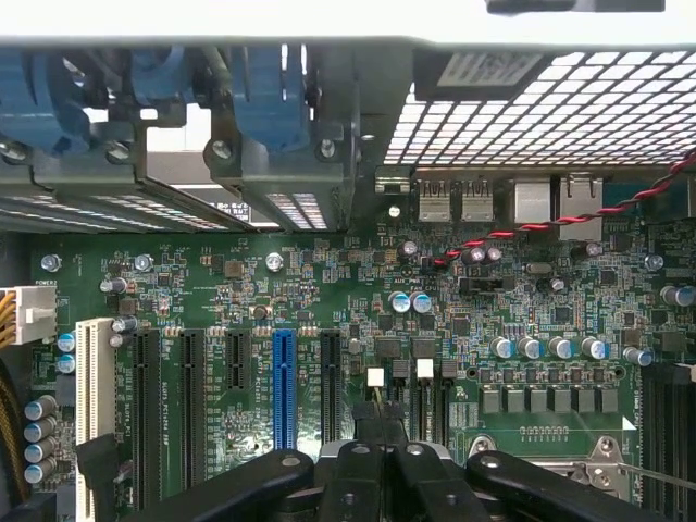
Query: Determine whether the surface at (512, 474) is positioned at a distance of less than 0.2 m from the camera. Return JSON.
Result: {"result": true}
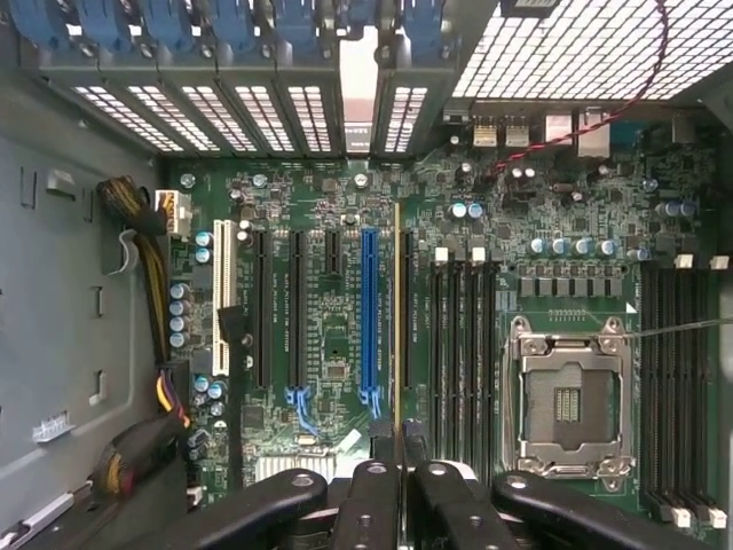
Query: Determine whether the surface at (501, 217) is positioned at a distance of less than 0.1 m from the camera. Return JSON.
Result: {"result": false}
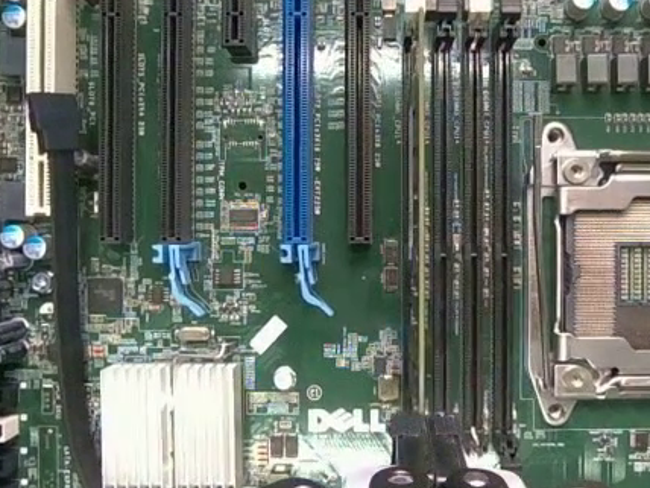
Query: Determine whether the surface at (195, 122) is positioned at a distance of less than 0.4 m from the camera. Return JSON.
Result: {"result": true}
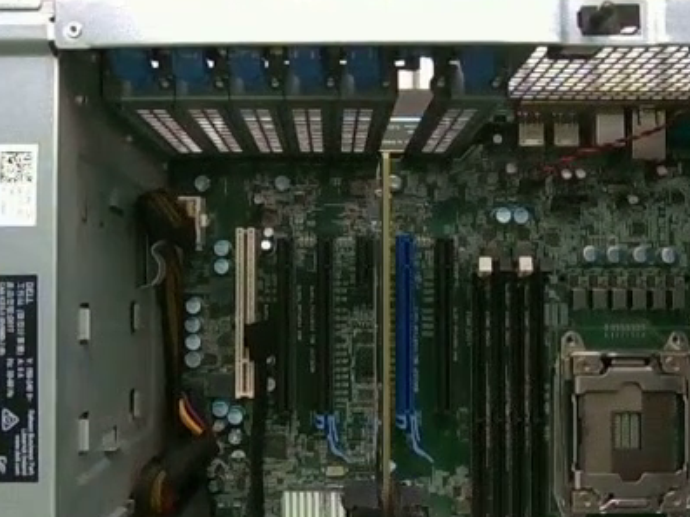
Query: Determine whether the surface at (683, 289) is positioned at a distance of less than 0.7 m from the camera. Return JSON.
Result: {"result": true}
